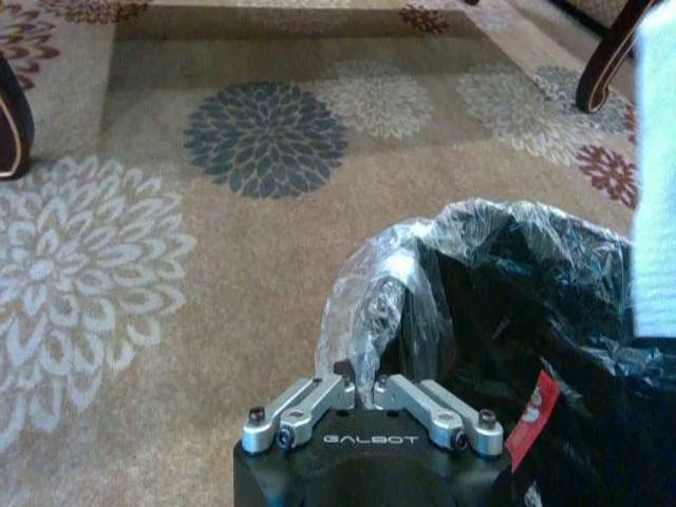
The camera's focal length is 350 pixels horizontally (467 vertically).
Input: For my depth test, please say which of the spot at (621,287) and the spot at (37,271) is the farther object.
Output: The spot at (37,271).
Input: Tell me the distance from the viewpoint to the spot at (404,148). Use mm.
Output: 841 mm.
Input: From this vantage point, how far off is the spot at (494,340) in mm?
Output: 255 mm.
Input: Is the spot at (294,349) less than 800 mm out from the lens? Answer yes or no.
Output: Yes.
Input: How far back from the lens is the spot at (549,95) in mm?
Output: 1109 mm.
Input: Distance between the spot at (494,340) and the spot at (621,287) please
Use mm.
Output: 81 mm.
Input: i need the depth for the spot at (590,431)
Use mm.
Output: 235 mm.
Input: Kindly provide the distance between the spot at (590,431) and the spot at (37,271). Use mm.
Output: 716 mm.
